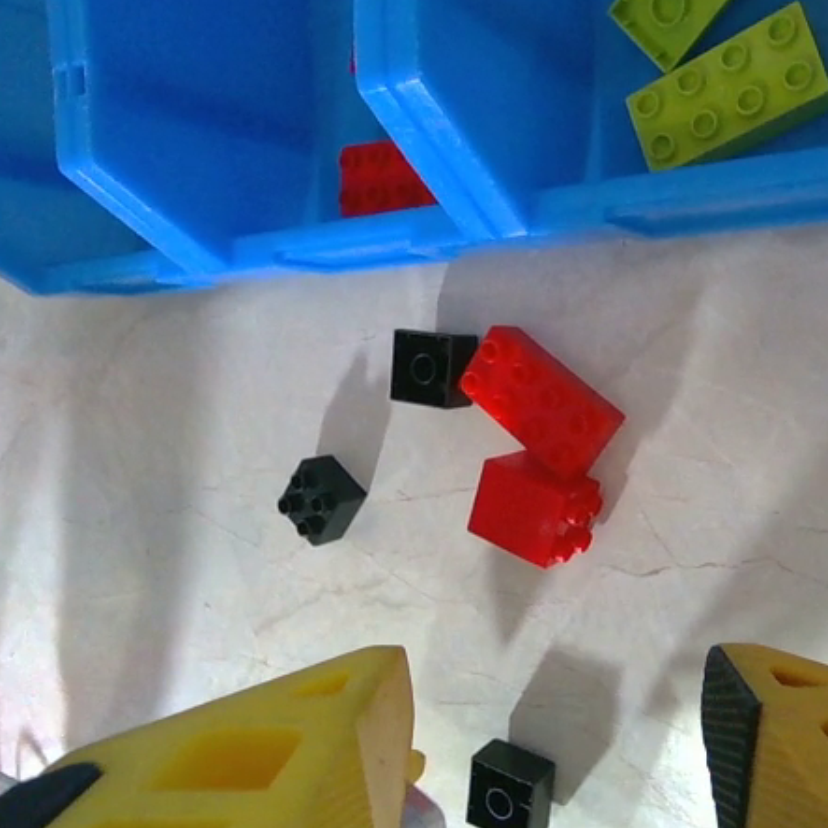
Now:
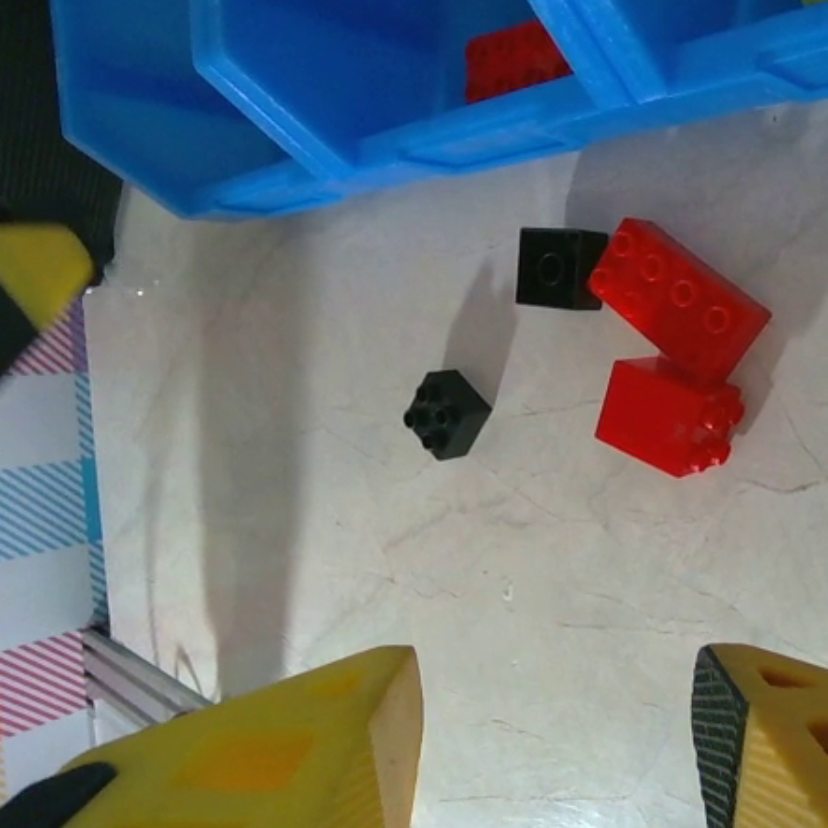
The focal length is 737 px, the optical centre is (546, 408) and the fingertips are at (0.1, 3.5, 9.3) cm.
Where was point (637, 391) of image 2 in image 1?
[506, 487]
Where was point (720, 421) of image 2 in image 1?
[581, 515]
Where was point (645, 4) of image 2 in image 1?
[507, 157]
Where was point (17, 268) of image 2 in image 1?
out of view
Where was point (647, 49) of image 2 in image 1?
[510, 198]
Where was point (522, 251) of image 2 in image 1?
[396, 351]
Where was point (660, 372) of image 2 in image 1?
[527, 469]
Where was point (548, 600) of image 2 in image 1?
[425, 679]
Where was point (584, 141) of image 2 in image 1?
[453, 256]
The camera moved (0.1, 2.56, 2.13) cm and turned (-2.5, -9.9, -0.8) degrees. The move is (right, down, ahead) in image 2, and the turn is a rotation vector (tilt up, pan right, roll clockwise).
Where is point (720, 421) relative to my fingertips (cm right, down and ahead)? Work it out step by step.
Same point in image 1: (581, 515)
Lens distortion: small
Corrected for the turn = (581, 515) rotated by (2.5, 9.9, 0.8) degrees = (709, 486)
Parallax in y = 486 - 421 = 65 px
Pixels from centre = 486 - 408 = 78 px
Depth = (focal length * move down - pixels from centre * move ahead) / parallax = (737 * 2.56 - 78 * 2.13) / 65 = (1886.72 - 166.14) / 65 = 1720.58 / 65 = 26.5 cm
Right of the camera = (x - centre x) * depth / focal length = (720 - 546) * 26.5 / 737 = 6.3 cm
Down from the camera = (y - centre y) * depth / focal length = (421 - 408) * 26.5 / 737 = 0.5 cm
From the fingertips = (right, down, depth) - fingertips = (6.3, 0.5, 26.5) - (0.1, 3.5, 9.3) = (6.2, -3.0, 17.2) cm
Between the fingers? no
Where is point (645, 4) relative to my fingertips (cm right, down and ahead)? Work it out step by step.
Same point in image 1: (507, 157)
Lens distortion: small
Corrected for the turn = (507, 157) rotated by (2.5, 9.9, 0.8) degrees = (639, 119)
Parallax in y = 119 - 4 = 115 px
Pixels from centre = 119 - 408 = -289 px
Depth = (focal length * move down - pixels from centre * move ahead) / parallax = (737 * 2.56 - (-289) * 2.13) / 115 = (1886.72 - (-615.57)) / 115 = 2502.29 / 115 = 21.8 cm
Right of the camera ~ 3.0 cm
Down from the camera ~ -12.1 cm
From the fingertips = (right, down, depth) - fingertips = (3.0, -12.1, 21.8) - (0.1, 3.5, 9.3) = (2.9, -15.6, 12.5) cm
Between the fingers? no
